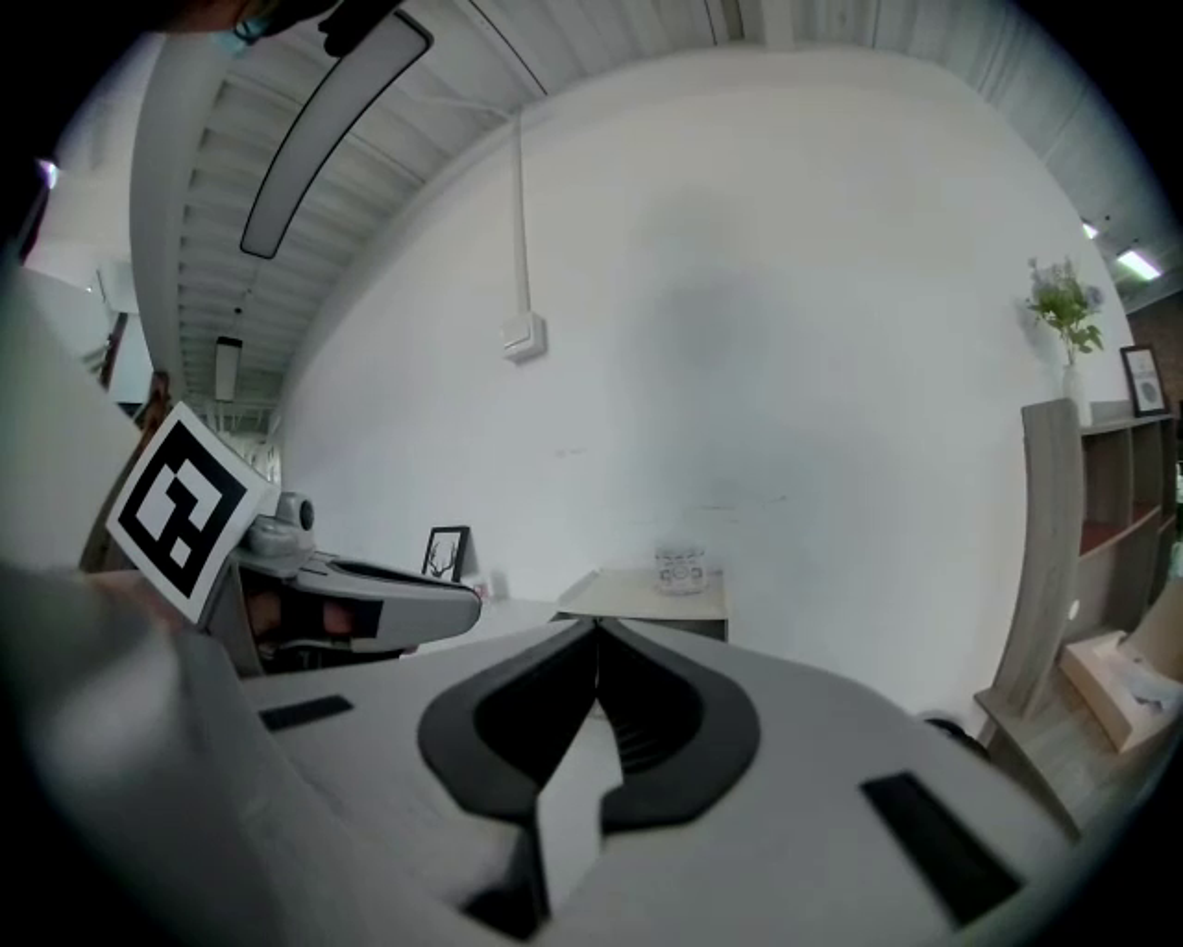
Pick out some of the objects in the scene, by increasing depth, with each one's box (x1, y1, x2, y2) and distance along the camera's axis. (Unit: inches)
1. clear plastic container: [654, 542, 708, 596]; 14.4 in
2. black picture frame: [421, 525, 470, 583]; 24.1 in

